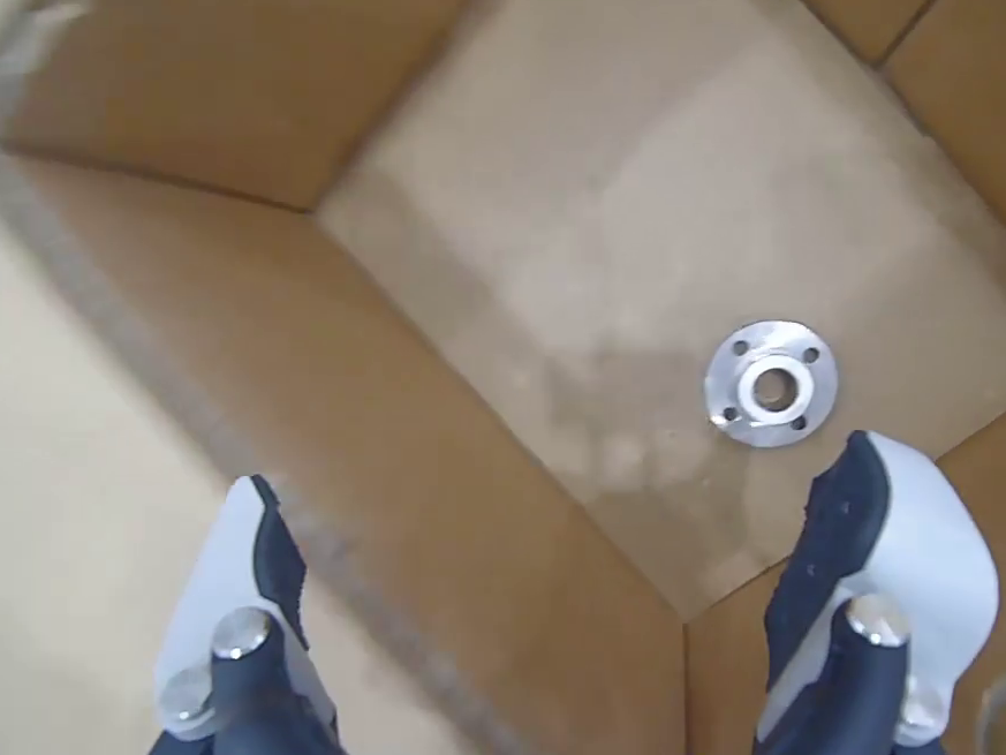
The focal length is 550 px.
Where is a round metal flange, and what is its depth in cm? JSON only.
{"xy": [772, 379], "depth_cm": 24.7}
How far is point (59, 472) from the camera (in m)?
0.138
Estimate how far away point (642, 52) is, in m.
0.224
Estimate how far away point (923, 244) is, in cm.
21.9
